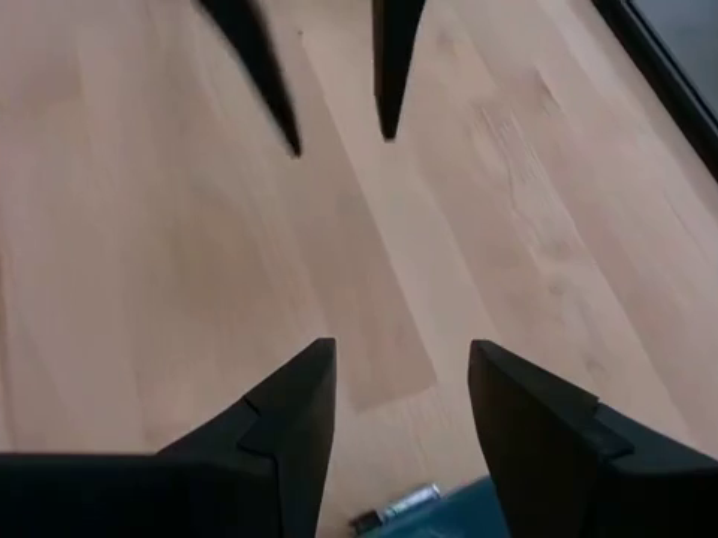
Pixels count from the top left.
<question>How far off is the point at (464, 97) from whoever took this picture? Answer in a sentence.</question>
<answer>From the viewpoint of this photo, the point at (464, 97) is 13.9 in away.</answer>
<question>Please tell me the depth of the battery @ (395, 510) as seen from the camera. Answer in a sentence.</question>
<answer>The battery @ (395, 510) appears at a camera distance of 8.5 in.</answer>
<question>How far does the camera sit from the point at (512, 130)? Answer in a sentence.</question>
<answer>The z-distance from the camera to the point at (512, 130) is 13.8 in.</answer>
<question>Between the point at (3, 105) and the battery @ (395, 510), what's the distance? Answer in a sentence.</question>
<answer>A straight line from the point at (3, 105) to the battery @ (395, 510) would be 11.4 in long.</answer>
